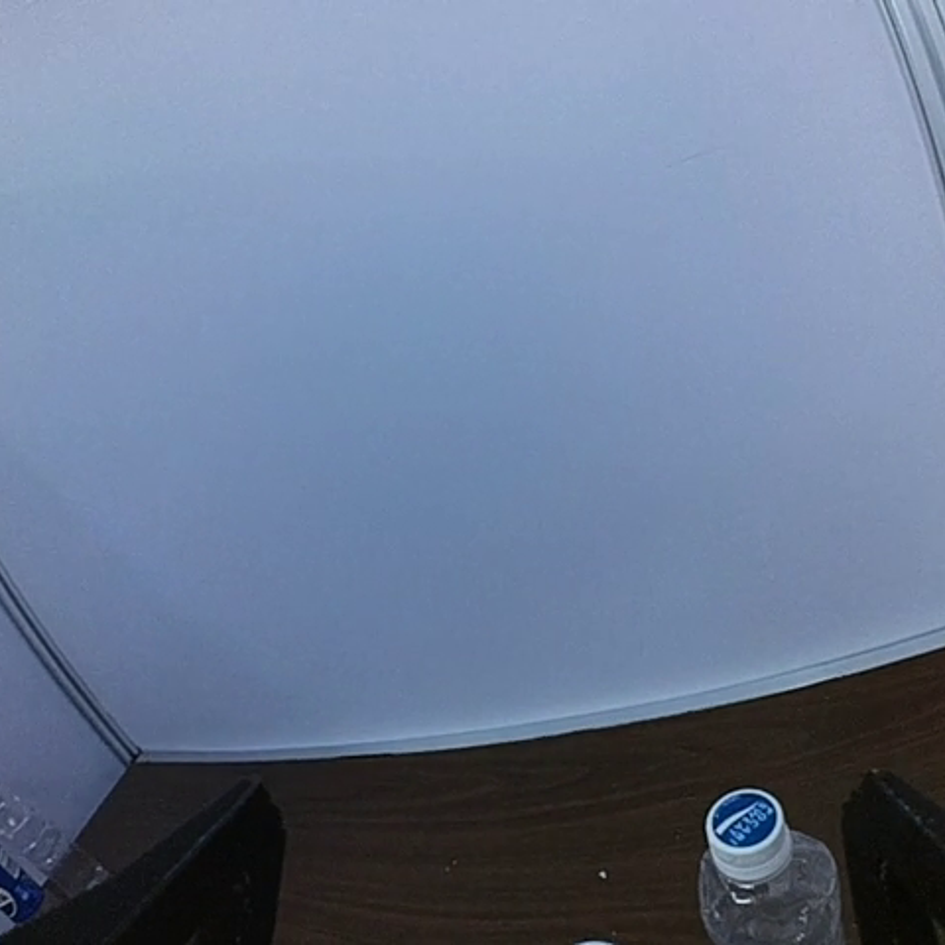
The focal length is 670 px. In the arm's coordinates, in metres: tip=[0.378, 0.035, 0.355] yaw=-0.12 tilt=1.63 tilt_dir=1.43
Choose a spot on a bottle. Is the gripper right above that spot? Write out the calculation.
Bottle: pixel (766, 877)
Going straight down, the gripper lands: below the picture
Error right in the picture ≈ 0.020 m
Error up in the picture ≈ 0.078 m
Picture right, in the arm's axes = (cos(yaw), sin(yaw)) = (cos(-0.12), sin(-0.12)) = (0.993, -0.120)
Picture up, in the arm's axes = (-sin(yaw), cos(yaw)) = (0.120, 0.993)
Move = error right * picture right + error up * picture up = 0.020 * (0.993, -0.120) + 0.078 * (0.120, 0.993) = (0.029, 0.075) m
Goal = tip + move = (0.378, 0.035) + (0.029, 0.075) = (0.407, 0.110) m
Length of the move = sqrt(0.029^2 + 0.075^2) = 0.080 m
Lined up (within 0.02 m)? 0.080 >= 0.02, so no
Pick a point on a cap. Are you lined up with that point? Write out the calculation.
Cap: pixel (749, 835)
Going straight down, the gripper lands: below the picture
Error right in the picture ≈ 0.019 m
Error up in the picture ≈ 0.085 m
Picture right, in the arm's axes = (cos(yaw), sin(yaw)) = (cos(-0.12), sin(-0.12)) = (0.993, -0.120)
Picture up, in the arm's axes = (-sin(yaw), cos(yaw)) = (0.120, 0.993)
Move = error right * picture right + error up * picture up = 0.019 * (0.993, -0.120) + 0.085 * (0.120, 0.993) = (0.029, 0.082) m
Goal = tip + move = (0.378, 0.035) + (0.029, 0.082) = (0.407, 0.117) m
Length of the move = sqrt(0.029^2 + 0.082^2) = 0.087 m
Lined up (within 0.02 m)? 0.087 >= 0.02, so no
